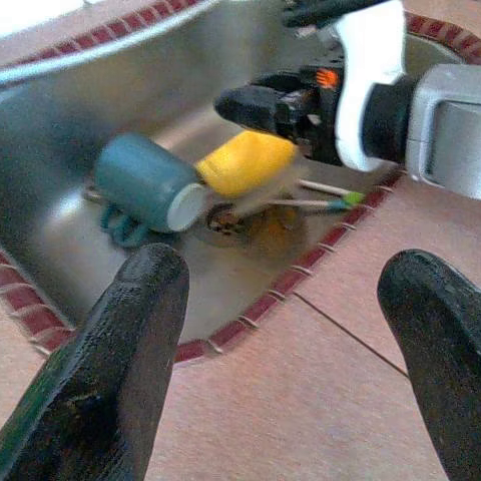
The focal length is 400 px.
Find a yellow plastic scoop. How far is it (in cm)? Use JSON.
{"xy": [251, 157], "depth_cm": 38.0}
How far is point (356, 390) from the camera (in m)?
0.159
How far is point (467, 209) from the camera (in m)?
0.216
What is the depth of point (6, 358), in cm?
17.4
